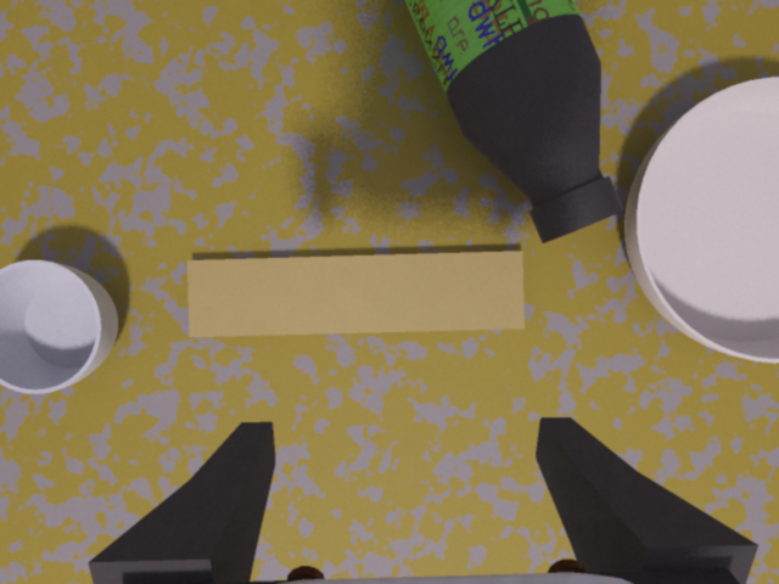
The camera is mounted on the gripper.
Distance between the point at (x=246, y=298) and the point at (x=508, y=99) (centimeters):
12.6
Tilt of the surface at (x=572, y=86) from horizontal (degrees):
26
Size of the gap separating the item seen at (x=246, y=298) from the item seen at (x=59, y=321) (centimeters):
2.8
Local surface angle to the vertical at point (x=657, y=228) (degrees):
90
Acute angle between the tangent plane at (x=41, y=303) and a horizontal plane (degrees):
0
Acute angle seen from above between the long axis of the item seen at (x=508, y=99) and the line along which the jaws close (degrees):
67
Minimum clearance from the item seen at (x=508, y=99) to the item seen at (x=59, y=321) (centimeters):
15.3
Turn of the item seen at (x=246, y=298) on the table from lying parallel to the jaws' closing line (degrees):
1
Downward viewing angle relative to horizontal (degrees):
89
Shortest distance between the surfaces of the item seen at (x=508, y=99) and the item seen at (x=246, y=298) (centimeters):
1.2
